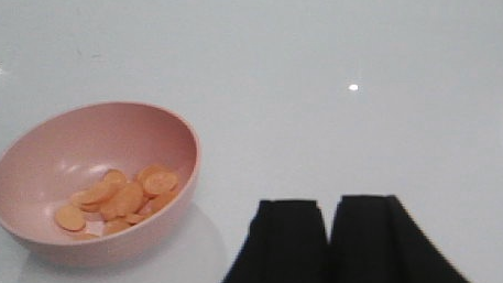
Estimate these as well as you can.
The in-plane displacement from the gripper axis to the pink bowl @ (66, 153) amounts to 190 mm to the left and 114 mm down.
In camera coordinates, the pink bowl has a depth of 404 mm.
